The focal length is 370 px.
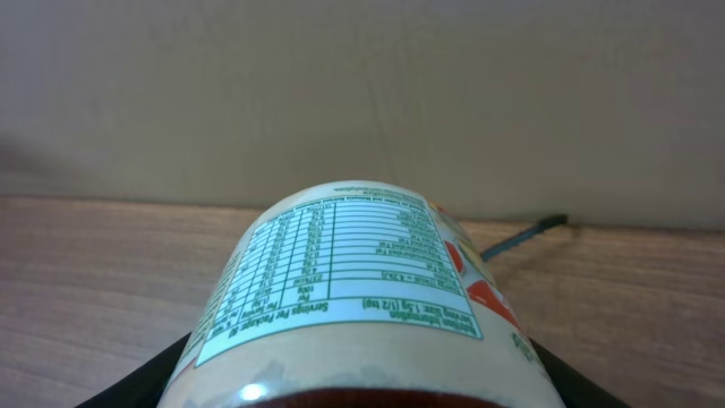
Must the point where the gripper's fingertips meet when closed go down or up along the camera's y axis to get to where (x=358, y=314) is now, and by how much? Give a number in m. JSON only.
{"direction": "up", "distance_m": 0.017}

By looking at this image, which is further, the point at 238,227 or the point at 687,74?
the point at 238,227

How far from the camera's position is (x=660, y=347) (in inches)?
7.20

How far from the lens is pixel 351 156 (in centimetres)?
25.0

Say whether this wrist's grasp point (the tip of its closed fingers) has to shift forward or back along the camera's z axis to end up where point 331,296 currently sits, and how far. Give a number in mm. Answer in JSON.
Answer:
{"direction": "back", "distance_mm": 34}

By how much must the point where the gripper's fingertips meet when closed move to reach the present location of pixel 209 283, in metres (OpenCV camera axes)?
(-0.120, 0.030, 0.199)

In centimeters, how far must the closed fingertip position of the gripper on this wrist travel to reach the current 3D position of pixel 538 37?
14.7

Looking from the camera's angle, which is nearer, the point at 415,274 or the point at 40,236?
the point at 415,274

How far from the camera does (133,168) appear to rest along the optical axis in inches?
13.82

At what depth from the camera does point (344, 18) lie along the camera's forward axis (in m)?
0.176

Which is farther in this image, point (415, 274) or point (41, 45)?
point (41, 45)

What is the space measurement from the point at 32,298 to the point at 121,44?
0.270 meters

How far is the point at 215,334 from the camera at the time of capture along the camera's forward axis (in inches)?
2.44

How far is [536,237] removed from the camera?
24.1 cm

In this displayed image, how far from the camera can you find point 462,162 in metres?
0.226

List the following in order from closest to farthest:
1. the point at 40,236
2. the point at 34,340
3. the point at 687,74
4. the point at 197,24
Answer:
the point at 687,74
the point at 197,24
the point at 34,340
the point at 40,236

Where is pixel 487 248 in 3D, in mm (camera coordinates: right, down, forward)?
(83, 29, 236)

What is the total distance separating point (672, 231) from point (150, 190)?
0.433 m

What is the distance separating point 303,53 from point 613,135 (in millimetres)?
166

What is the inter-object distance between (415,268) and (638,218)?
0.720 feet

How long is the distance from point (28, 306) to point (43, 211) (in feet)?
0.524

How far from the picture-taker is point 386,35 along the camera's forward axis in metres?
0.177

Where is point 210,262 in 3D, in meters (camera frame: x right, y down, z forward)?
(-0.125, 0.050, 0.309)

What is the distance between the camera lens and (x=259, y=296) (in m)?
0.065

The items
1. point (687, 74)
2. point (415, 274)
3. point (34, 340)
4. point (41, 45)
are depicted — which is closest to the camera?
point (415, 274)

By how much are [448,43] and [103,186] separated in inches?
15.72

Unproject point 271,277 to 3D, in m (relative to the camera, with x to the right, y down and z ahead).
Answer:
(-0.016, 0.014, 0.068)
